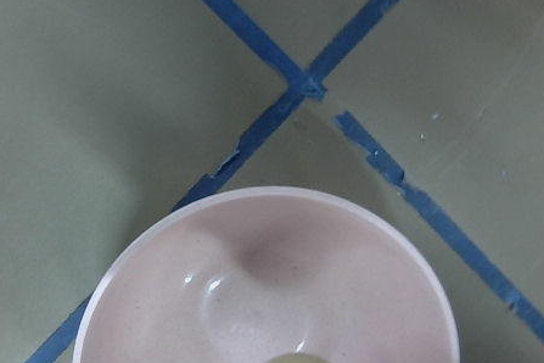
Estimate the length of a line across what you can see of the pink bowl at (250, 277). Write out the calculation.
True span ≈ 14.3 cm
Edges: (75, 342), (447, 300)
Apparent span = √((447 − 75)² + (342 − 300)²) = 374 px
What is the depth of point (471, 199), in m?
0.28
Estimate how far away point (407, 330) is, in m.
0.24
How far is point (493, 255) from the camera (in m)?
0.29
